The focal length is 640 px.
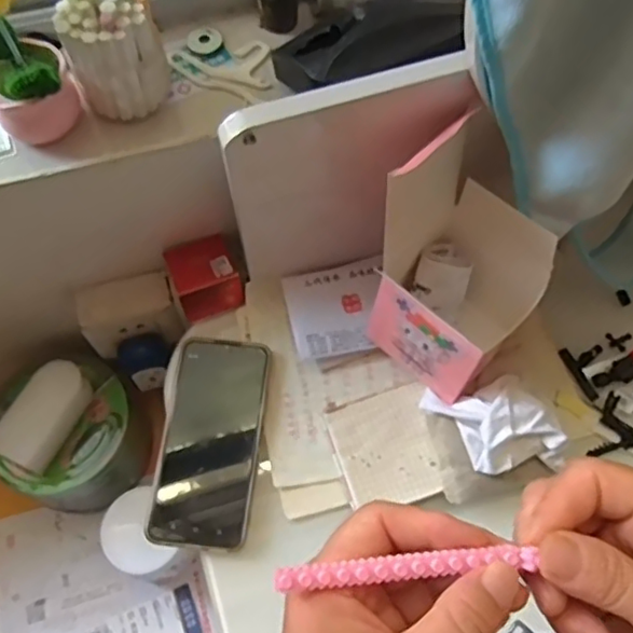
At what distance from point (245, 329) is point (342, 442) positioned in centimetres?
13.1

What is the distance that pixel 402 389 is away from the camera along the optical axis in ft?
1.747

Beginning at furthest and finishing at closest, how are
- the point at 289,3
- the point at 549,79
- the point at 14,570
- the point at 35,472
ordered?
the point at 14,570
the point at 35,472
the point at 289,3
the point at 549,79

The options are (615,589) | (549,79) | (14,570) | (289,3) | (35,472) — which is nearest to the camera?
(615,589)

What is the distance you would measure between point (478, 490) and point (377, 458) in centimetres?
7.8

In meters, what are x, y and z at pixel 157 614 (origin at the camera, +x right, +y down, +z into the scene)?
(-0.153, 0.288, 0.624)

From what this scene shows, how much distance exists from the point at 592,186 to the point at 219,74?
0.272 metres

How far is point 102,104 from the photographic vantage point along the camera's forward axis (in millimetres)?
436

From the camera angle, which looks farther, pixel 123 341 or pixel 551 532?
pixel 123 341

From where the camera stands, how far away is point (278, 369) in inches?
21.40

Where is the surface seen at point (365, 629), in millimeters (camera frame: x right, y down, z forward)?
(17, 110, 227)

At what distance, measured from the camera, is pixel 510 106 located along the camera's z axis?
15.55 inches

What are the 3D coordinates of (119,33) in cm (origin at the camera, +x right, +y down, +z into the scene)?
(-12.0, -17.2, 38.3)

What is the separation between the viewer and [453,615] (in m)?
0.222

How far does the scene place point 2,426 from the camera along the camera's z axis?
566 mm

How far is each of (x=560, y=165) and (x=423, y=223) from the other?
0.396 feet

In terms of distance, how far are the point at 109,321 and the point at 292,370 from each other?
0.177 m

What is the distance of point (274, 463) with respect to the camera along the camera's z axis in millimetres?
511

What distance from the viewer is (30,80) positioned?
0.379 m

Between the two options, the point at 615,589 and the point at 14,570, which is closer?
the point at 615,589

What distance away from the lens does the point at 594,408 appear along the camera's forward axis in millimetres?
533

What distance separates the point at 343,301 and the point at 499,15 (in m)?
0.282

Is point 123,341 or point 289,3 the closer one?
point 289,3
